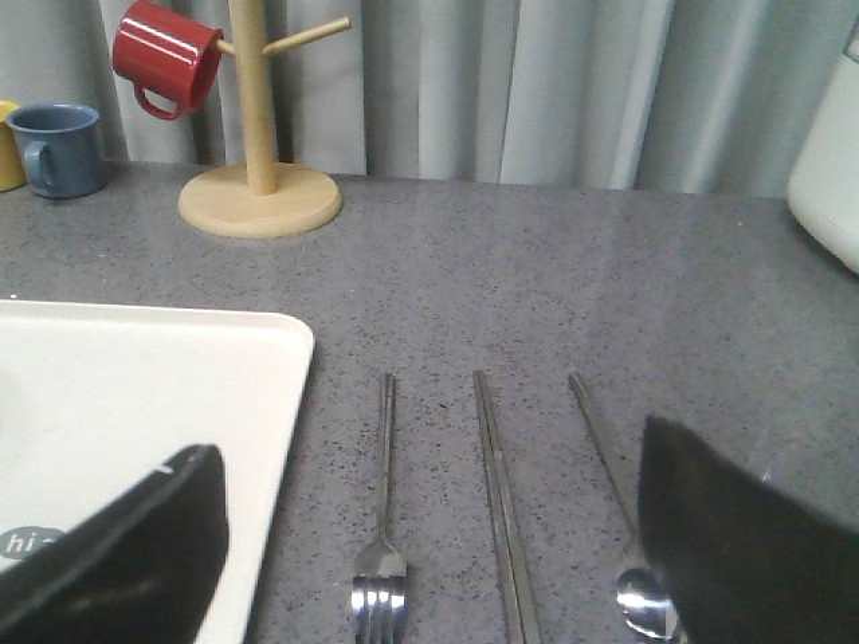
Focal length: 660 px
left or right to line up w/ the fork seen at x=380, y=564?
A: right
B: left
B

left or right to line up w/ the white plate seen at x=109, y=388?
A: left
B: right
A

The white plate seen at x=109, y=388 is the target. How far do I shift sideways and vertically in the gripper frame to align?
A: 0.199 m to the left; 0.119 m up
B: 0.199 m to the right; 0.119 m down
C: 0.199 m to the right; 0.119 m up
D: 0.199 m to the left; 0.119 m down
D

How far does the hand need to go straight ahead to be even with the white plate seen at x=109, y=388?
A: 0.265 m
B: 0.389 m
A

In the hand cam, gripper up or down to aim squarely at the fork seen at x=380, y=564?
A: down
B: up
A

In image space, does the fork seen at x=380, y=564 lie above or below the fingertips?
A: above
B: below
B

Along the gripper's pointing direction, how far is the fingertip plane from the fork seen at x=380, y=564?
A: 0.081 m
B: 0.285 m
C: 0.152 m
C

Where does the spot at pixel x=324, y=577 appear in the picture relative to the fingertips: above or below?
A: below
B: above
A

